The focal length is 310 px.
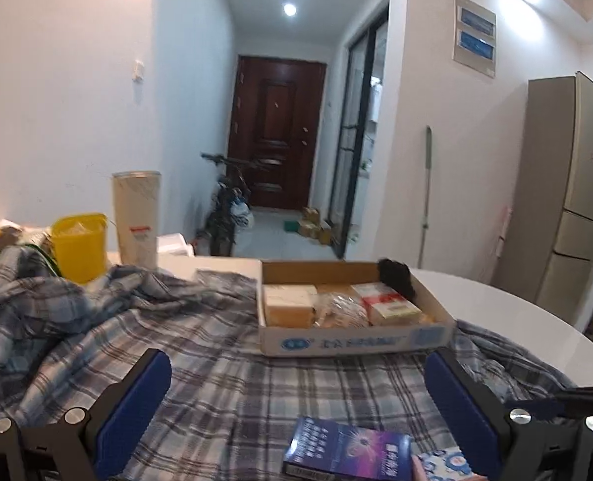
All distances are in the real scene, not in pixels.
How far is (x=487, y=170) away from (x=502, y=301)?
1396 millimetres

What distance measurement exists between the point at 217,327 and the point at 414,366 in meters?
0.248

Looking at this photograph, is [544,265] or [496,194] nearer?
[544,265]

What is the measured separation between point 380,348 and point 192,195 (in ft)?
8.017

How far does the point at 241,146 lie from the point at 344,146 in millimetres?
1676

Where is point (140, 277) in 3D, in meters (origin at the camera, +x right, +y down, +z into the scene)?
(-0.208, 0.047, 0.367)

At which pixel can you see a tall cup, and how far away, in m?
[136,216], 0.425 m

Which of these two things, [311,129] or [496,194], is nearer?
[496,194]

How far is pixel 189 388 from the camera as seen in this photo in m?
0.252

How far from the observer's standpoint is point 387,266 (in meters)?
0.429

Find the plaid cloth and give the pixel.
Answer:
(219,374)

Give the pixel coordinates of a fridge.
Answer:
[561,205]

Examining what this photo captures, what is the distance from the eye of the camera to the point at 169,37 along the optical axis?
130.0cm

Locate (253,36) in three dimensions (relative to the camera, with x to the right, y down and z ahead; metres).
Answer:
(-0.583, -2.825, 3.478)

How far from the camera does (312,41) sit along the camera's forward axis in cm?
351.6

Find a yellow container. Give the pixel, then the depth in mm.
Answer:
[80,245], 382 mm

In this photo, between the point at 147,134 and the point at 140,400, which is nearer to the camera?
the point at 140,400

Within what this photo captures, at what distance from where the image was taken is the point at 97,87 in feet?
2.659

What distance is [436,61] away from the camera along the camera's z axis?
4.495 ft

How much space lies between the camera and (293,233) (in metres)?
3.450

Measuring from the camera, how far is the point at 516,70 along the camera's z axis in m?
1.368
